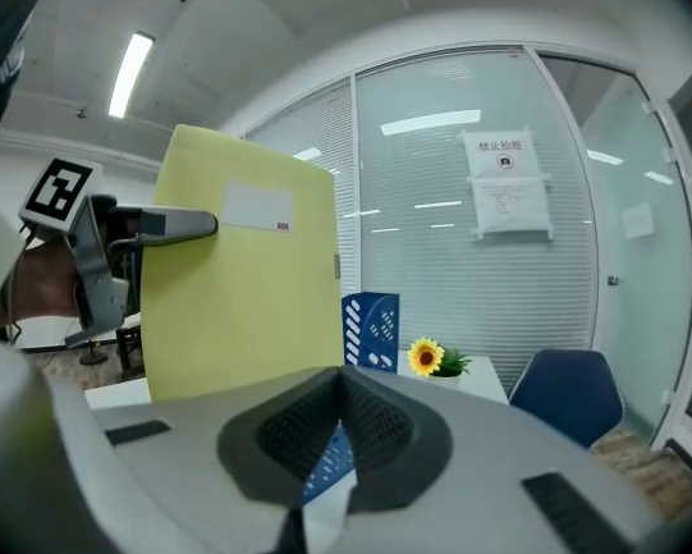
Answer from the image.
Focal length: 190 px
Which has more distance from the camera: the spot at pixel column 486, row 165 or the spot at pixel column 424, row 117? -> That would be the spot at pixel column 424, row 117.
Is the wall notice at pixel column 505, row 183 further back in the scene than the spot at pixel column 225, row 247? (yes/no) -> yes
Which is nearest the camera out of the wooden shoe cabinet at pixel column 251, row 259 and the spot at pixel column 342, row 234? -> I'd need a view that shows the wooden shoe cabinet, and this one doesn't.
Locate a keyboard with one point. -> I can't find the keyboard in this picture.
